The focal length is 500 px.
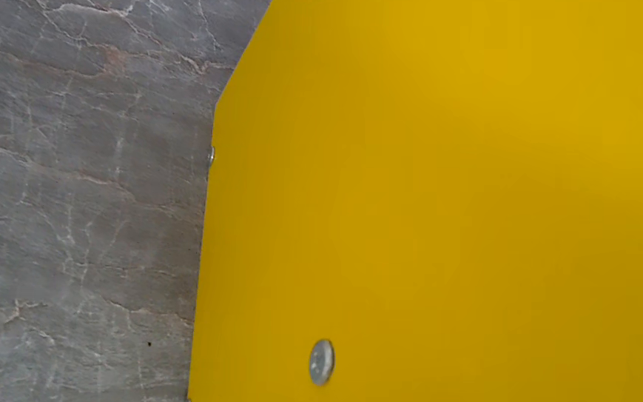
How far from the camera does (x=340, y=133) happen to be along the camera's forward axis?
14.5cm

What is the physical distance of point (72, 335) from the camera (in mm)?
230

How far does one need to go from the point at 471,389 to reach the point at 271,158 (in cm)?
13.3

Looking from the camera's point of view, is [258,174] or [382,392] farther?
[258,174]

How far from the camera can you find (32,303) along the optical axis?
229 mm

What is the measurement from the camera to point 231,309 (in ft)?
0.674

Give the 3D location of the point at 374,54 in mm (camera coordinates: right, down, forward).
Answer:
(15, -36, 137)

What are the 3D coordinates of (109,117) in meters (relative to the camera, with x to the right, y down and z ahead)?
(-0.108, -0.039, 0.279)

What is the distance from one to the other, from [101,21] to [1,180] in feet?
0.335

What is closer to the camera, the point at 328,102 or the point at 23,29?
the point at 328,102

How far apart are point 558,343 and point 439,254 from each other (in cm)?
3.1

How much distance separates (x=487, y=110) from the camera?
91 millimetres

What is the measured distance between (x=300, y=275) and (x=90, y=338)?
132mm

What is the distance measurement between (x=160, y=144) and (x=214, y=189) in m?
0.041

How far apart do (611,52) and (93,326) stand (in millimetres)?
232

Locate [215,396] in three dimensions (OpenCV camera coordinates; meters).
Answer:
(-0.041, 0.074, 0.201)

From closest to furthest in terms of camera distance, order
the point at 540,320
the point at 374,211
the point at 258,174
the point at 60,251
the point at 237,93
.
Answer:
the point at 540,320 → the point at 374,211 → the point at 258,174 → the point at 60,251 → the point at 237,93

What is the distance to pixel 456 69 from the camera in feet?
0.336

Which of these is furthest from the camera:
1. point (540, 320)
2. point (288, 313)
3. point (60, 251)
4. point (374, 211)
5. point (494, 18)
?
point (60, 251)

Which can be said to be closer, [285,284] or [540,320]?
[540,320]

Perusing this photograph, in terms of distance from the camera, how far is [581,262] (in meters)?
0.066

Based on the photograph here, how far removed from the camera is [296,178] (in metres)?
0.169

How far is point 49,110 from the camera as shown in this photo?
0.873 ft
